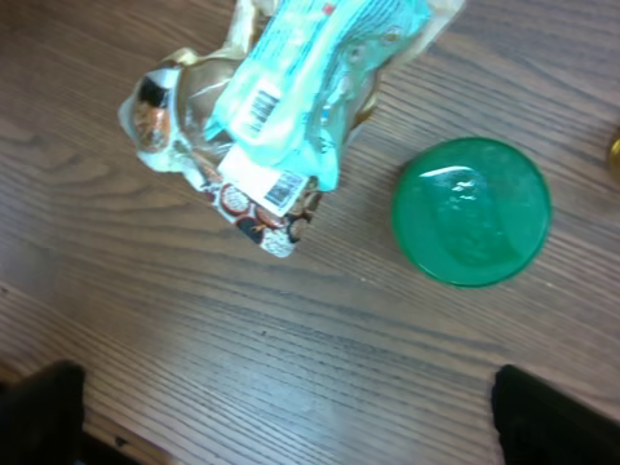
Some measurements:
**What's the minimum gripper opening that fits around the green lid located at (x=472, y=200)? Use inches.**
2.5 inches

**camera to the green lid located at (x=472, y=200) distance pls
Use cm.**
17.6 centimetres

